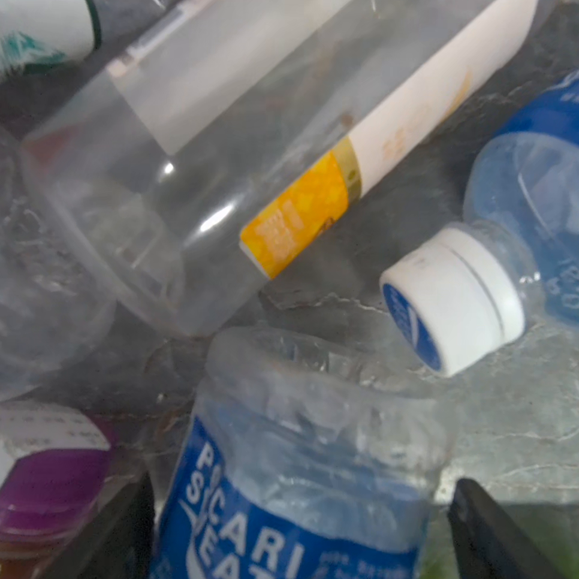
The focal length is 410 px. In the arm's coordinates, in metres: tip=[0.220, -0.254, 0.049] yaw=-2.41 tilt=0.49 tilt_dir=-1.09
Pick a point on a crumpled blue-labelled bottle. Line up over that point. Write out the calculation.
Crumpled blue-labelled bottle: at (288, 533)
Going straight down, the gripper lands at: (288, 511)
Offset right in the image ≈ -0.003 m
Offset up in the image ≈ 0.009 m, ignoring height (the point only appears below the landing spot because of the viewpoint)
Image right, in the arm's axes = (cos(yaw), sin(yaw)) = (cos(-2.41), sin(-2.41)) = (-0.744, -0.668)
Image up, in the arm's axes = (-sin(yaw), cos(yaw)) = (0.668, -0.744)
Move = offset right · image right + offset up · image up = -0.003 · (-0.744, -0.668) + 0.009 · (0.668, -0.744) = (0.008, -0.005) m
New position = tip + move = (0.220, -0.254) + (0.008, -0.005) = (0.228, -0.259) m
Length of the move = √(0.008² + (-0.005)²) = 0.009 m
Already lined up (within 0.02 m)? 0.009 < 0.02, so yes
